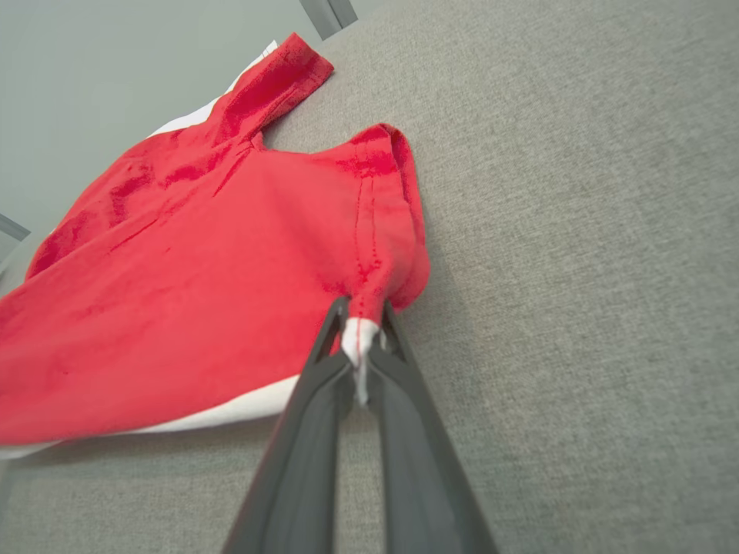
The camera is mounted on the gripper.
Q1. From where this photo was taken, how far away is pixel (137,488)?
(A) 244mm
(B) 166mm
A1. (B) 166mm

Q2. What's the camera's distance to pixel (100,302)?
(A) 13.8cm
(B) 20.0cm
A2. (B) 20.0cm

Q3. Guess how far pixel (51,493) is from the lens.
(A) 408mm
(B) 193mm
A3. (B) 193mm

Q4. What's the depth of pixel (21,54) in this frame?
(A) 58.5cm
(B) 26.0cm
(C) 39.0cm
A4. (A) 58.5cm

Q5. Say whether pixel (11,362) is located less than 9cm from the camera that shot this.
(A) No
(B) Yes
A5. (A) No

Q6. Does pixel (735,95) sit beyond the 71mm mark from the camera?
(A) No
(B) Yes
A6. (B) Yes

